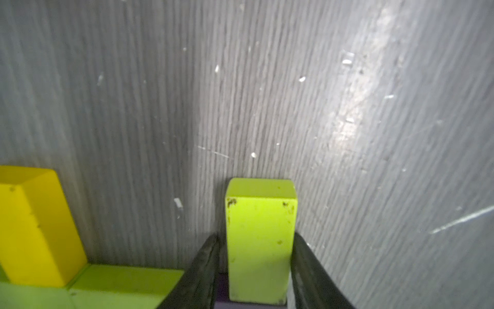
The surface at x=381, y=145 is zero centimetres above the table.
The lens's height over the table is seven centimetres.
